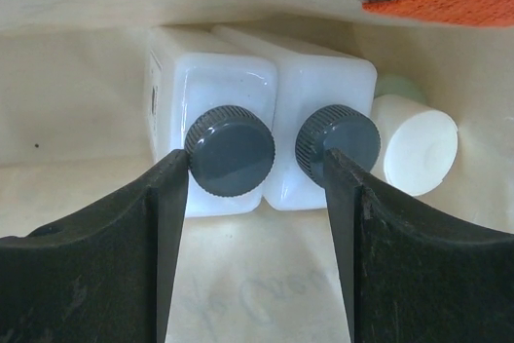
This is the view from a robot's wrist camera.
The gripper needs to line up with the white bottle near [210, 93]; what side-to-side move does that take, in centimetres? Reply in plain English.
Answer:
The side-to-side move that centers the gripper on the white bottle near [210, 93] is 1.9 centimetres to the left.
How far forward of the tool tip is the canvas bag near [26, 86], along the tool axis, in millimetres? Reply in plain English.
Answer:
Counting only the direction the gripper points, the canvas bag near [26, 86] is ahead of the jaw tips by 117 millimetres.
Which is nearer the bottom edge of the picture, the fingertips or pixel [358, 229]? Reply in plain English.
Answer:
Pixel [358, 229] is closer to the bottom edge than the fingertips.
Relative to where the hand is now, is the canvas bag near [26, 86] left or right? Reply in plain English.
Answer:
The side of the gripper that the canvas bag near [26, 86] is on is the left.
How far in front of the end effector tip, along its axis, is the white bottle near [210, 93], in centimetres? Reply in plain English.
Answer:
The white bottle near [210, 93] lies ahead of the gripper tips, along the gripper axis, by 2.3 centimetres.
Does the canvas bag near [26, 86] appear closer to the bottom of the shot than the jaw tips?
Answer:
No.
